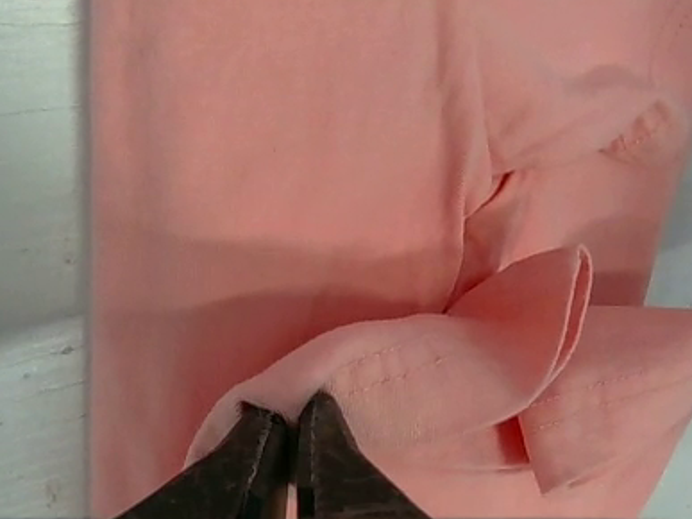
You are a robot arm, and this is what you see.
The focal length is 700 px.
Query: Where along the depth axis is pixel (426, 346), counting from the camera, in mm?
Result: 175mm, roughly.
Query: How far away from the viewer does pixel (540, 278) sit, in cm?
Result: About 19.9cm from the camera.
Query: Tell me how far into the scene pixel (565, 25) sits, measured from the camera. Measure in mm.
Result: Looks like 214mm.
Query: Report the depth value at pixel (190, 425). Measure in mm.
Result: About 184mm from the camera.
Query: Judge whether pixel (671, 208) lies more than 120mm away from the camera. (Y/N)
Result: Y
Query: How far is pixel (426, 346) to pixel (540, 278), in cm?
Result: Around 4.5cm, point to point.
